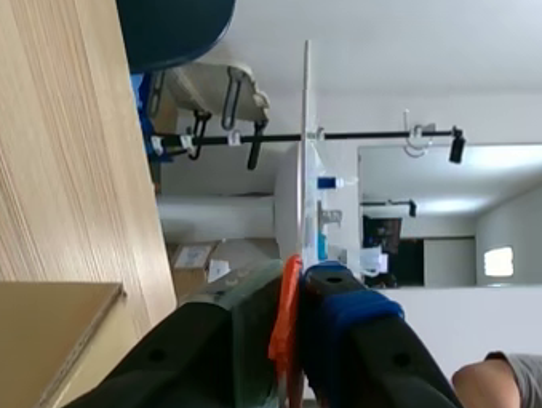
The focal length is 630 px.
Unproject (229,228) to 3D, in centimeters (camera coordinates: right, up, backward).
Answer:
(-14.7, -9.1, -233.0)

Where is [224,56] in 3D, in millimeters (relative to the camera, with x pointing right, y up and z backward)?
(-138, 455, -2038)

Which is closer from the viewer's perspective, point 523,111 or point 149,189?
point 149,189

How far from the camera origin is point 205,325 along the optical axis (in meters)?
0.09

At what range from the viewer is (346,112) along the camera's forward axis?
2523 millimetres

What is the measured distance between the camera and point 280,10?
184.3 cm

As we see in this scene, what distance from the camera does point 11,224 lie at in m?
0.33

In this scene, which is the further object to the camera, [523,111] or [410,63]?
[523,111]

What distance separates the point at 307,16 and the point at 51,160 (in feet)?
5.28

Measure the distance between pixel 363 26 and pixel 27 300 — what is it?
73.26 inches

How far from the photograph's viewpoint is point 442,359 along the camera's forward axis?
2365mm

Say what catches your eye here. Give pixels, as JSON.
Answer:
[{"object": "paddle", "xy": [306, 157]}]

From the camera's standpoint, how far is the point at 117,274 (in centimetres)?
46.4

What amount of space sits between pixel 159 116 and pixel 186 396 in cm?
214.8

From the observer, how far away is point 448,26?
189.4cm

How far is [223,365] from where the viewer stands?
0.09 meters

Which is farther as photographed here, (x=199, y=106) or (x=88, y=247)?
(x=199, y=106)

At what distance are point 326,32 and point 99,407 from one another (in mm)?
1980
